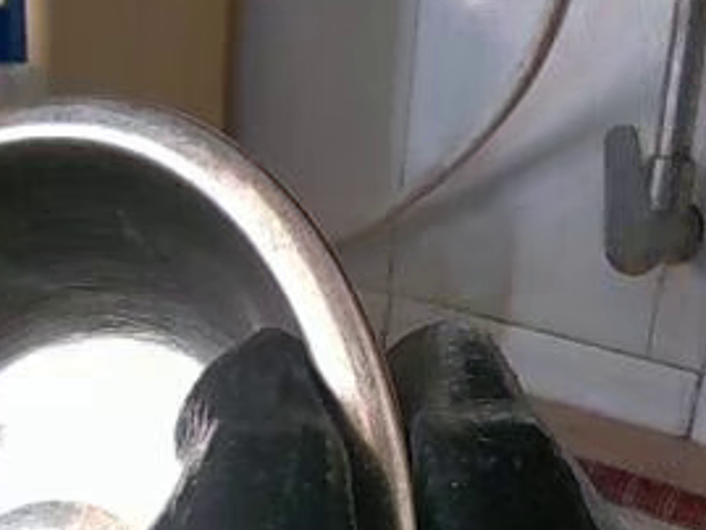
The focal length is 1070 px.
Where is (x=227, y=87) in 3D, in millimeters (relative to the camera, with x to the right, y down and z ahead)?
(-83, -115, 691)

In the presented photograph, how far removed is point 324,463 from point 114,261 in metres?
0.09

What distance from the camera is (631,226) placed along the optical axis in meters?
0.49

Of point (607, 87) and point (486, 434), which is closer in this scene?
point (486, 434)

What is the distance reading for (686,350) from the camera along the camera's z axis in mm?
553

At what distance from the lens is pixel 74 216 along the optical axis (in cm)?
14.4

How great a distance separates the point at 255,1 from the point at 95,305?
0.54 meters

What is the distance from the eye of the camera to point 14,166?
0.14m

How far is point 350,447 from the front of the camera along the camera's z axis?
0.255 ft

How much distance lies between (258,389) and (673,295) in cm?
50.1

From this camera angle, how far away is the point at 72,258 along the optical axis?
0.15 m

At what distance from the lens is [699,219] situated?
1.741 ft

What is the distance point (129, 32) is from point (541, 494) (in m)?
0.54

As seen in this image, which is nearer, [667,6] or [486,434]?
[486,434]

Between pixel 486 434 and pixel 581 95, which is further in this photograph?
pixel 581 95

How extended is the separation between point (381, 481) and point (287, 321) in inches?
1.04

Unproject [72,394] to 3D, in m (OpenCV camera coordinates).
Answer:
(-0.044, 0.020, 0.161)

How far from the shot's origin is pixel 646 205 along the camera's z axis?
0.49 meters

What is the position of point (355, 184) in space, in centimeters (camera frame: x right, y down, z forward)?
(0.0, -4.8, 64.9)

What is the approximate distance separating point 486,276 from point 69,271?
0.47 m

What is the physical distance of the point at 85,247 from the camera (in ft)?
0.49
